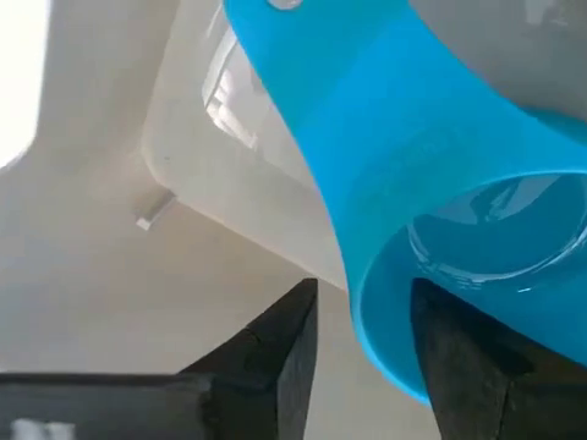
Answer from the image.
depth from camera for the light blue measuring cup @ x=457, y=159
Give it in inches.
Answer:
about 3.0in
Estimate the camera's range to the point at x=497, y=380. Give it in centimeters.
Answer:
about 5.9cm
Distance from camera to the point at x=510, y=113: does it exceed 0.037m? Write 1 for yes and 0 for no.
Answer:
1
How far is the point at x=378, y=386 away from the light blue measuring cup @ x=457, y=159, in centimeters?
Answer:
about 10.1cm
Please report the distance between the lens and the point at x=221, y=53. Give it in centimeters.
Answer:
about 12.4cm
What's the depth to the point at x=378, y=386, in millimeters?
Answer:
about 145mm
